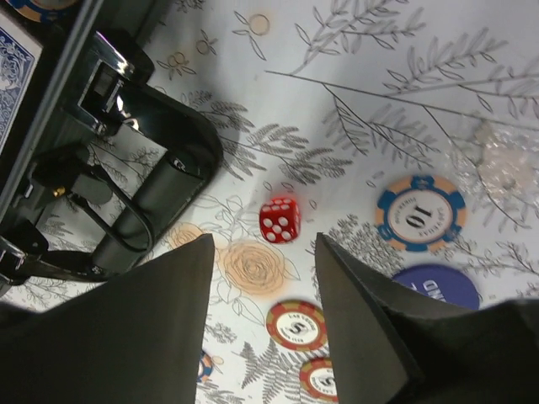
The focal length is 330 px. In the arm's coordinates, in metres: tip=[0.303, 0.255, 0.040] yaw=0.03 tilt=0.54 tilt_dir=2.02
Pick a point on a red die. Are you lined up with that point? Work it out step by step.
Red die: at (280, 214)
Where the gripper would land: (269, 230)
Gap right in the image ≈ 0.004 m
Gap up in the image ≈ 0.008 m
Image right, in the arm's axes = (cos(yaw), sin(yaw)) = (cos(0.03), sin(0.03)) = (1.000, 0.030)
Image up, in the arm's axes = (-sin(yaw), cos(yaw)) = (-0.030, 1.000)
Move = gap right * image right + gap up * image up = 0.004 * (1.000, 0.030) + 0.008 * (-0.030, 1.000) = (0.004, 0.008) m
New position = tip + move = (0.303, 0.255) + (0.004, 0.008) = (0.307, 0.263) m
Length of the move = sqrt(0.004^2 + 0.008^2) = 0.009 m
Lined up (within 0.02 m)? 0.009 < 0.02, so yes
